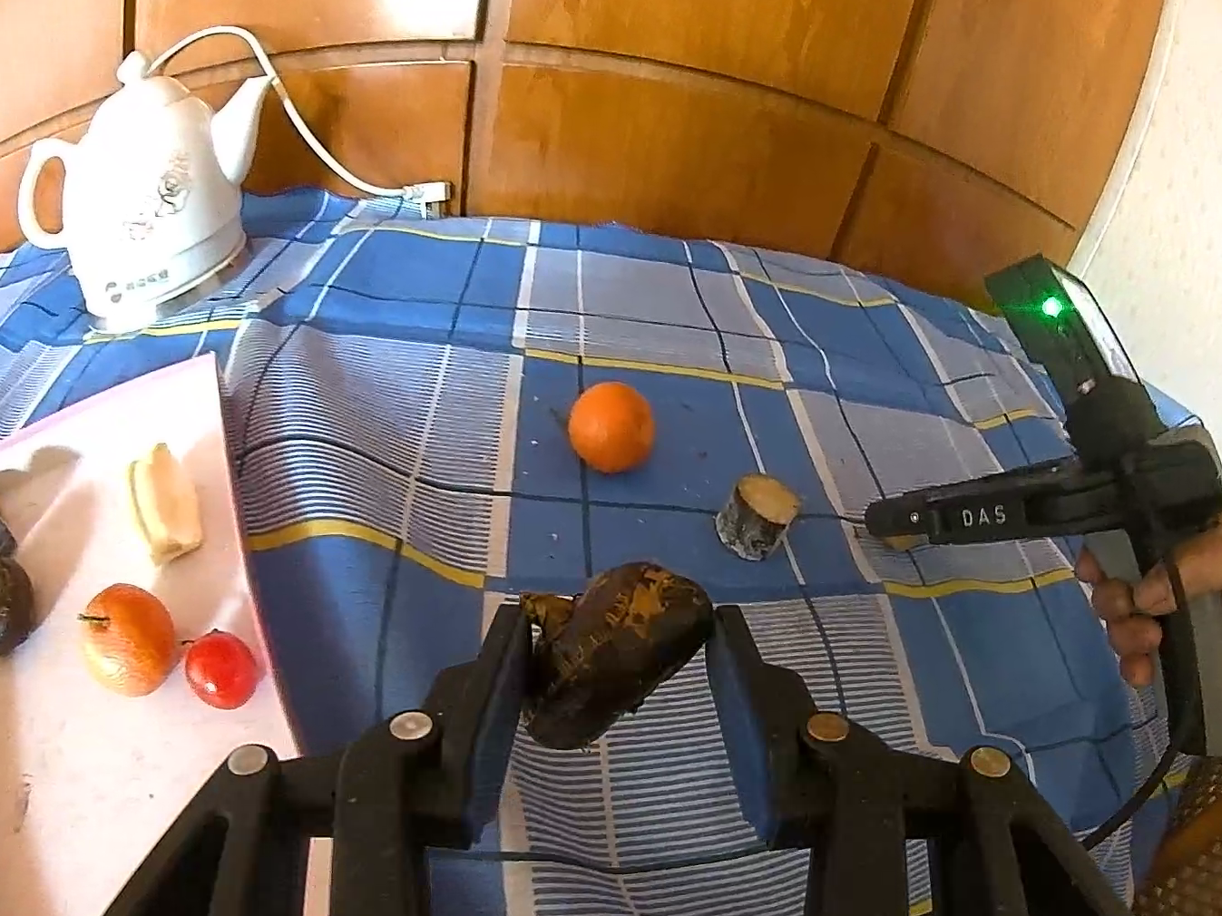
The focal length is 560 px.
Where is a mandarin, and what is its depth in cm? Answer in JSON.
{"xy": [612, 426], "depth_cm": 24.7}
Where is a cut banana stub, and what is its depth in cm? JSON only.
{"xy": [757, 517], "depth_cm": 23.3}
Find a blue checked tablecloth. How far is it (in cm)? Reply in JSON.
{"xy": [803, 349], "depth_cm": 38.4}
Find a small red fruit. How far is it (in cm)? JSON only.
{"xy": [222, 668], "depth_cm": 13.7}
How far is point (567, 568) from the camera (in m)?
0.224
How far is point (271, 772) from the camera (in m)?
0.062
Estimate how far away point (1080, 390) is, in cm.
13.8
